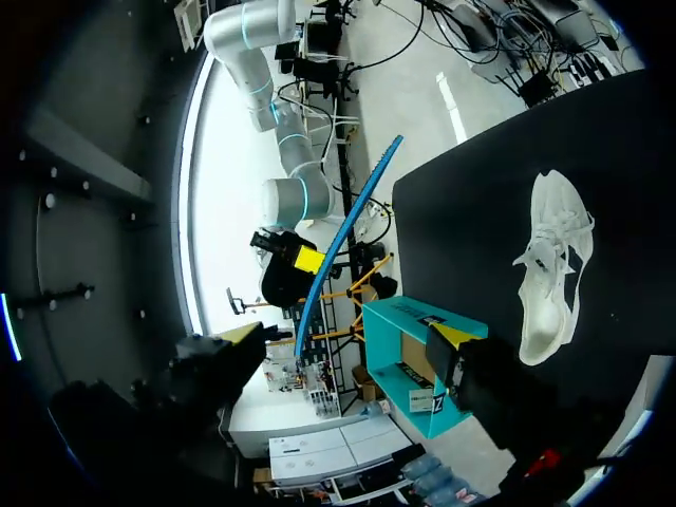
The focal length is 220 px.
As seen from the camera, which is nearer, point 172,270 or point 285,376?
point 172,270

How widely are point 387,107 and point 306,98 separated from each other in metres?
1.319

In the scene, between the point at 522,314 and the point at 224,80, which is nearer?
the point at 522,314

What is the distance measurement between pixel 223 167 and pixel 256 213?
0.915 metres

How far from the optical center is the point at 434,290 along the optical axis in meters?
0.595

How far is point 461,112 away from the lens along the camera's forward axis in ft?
3.772

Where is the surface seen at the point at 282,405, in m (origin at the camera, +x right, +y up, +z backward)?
(-1.083, -2.723, -2.975)

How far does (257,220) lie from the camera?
116.88 inches

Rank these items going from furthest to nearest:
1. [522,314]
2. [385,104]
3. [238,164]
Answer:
[238,164], [385,104], [522,314]

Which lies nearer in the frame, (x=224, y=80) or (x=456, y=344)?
(x=456, y=344)

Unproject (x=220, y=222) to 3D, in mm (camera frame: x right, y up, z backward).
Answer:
(-1793, 338, -2805)

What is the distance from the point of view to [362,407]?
2.796 meters

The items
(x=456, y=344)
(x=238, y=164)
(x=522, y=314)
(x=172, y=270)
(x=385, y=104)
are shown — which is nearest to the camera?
(x=456, y=344)

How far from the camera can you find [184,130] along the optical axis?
2.279 metres

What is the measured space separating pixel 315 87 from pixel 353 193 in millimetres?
1882

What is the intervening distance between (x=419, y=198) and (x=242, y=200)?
290.0 cm

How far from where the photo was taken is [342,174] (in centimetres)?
337.7

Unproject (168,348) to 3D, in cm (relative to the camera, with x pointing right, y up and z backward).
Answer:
(-265.2, -152.7, -226.0)

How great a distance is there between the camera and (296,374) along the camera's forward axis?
304.8cm

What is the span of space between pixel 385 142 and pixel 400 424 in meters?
3.648

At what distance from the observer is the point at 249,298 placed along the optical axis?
2909mm

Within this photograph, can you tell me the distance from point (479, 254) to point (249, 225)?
9.912ft

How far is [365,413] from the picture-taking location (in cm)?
257.3
